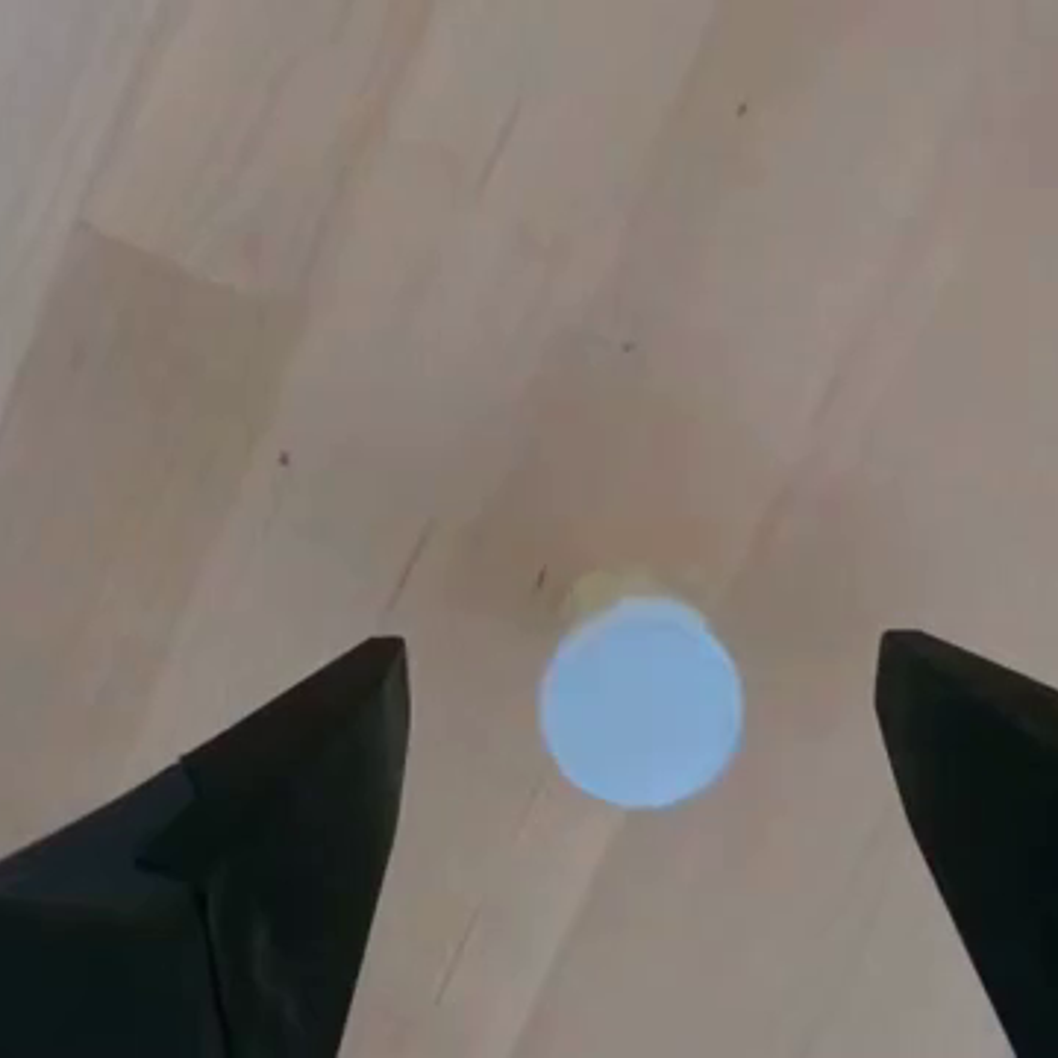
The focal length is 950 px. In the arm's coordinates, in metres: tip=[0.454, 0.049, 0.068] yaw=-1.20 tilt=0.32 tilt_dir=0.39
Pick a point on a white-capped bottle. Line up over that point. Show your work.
White-capped bottle: pixel (642, 700)
Going straight down, the gripper lands at: (634, 654)
Gap right in the picture ≈ 0.001 m
Gap up in the picture ≈ -0.007 m
Picture right, in the arm's axes = (cos(yaw), sin(yaw)) = (cos(-1.20), sin(-1.20)) = (0.362, -0.932)
Picture up, in the arm's axes = (-sin(yaw), cos(yaw)) = (0.932, 0.362)
Move = gap right × picture right + gap up × picture up = 0.001 × (0.362, -0.932) + (-0.007) × (0.932, 0.362) = (-0.006, -0.003) m
New position = tip + move = (0.454, 0.049) + (-0.006, -0.003) = (0.448, 0.046) m
Length of the move = √((-0.006)² + (-0.003)²) = 0.007 m
Lined up to begin with (within 0.02 m)? 0.007 < 0.02, so yes
